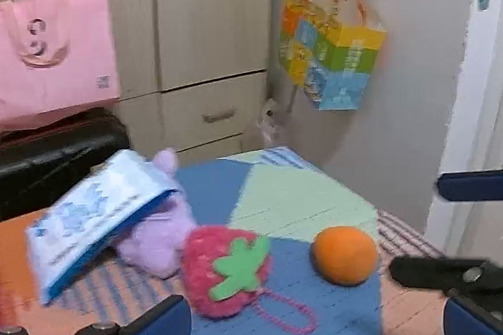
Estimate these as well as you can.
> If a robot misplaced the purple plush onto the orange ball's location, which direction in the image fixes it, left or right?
Left.
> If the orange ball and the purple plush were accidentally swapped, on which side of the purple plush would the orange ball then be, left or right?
Left.
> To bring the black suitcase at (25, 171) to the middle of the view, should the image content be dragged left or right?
Right.
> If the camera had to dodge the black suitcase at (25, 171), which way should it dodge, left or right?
Right.
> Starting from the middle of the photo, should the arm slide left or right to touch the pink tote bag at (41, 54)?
Left.
